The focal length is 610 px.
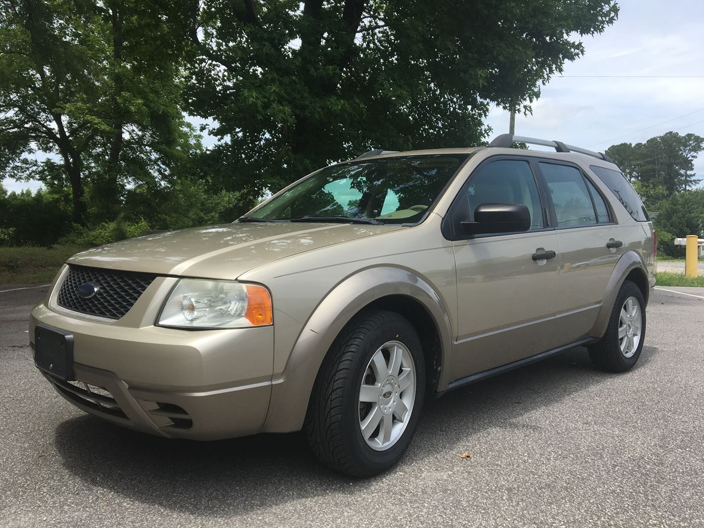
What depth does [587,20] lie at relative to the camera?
482 inches

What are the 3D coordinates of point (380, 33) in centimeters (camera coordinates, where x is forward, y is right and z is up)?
(1238, 58, 471)

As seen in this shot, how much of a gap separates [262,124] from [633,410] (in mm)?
8765

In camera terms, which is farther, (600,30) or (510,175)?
(600,30)

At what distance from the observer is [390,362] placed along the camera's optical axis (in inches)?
119

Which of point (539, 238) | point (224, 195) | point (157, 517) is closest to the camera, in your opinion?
point (157, 517)

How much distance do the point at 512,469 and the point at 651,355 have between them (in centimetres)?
346

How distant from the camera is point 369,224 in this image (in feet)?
11.2

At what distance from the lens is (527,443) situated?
339cm

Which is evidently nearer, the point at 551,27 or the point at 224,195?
the point at 551,27

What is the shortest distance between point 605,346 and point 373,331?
9.11ft

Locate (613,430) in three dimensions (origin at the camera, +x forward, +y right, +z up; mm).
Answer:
(3611, 1557, -991)

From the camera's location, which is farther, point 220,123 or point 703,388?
point 220,123

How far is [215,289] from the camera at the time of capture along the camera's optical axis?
2.53 m

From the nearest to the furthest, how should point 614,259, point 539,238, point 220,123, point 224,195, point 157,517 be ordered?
point 157,517, point 539,238, point 614,259, point 220,123, point 224,195

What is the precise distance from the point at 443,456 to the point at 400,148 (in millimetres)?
9762

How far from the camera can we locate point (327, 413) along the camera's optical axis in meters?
2.70

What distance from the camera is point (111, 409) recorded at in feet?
8.93

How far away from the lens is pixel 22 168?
2961cm

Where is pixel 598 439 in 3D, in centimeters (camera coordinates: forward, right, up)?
(346, 141, -100)

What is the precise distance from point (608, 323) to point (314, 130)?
851 centimetres

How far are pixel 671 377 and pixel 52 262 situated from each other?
1824 cm

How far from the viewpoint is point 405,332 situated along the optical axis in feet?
10.0
